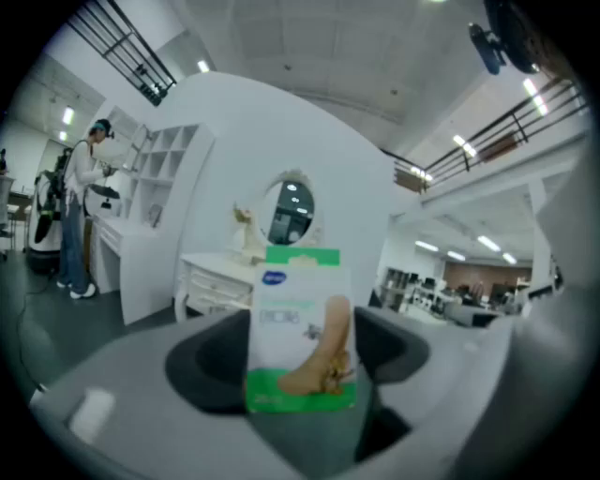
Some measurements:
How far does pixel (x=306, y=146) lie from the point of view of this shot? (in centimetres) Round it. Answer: 116 cm
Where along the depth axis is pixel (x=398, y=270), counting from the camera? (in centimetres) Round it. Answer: 363 cm
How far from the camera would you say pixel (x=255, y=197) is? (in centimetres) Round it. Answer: 110 cm
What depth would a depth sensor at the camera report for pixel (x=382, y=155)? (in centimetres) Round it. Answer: 116 cm
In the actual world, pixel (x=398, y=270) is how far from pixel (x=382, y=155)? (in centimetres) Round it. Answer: 367 cm
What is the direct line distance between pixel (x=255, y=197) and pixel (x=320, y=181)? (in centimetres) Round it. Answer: 56 cm
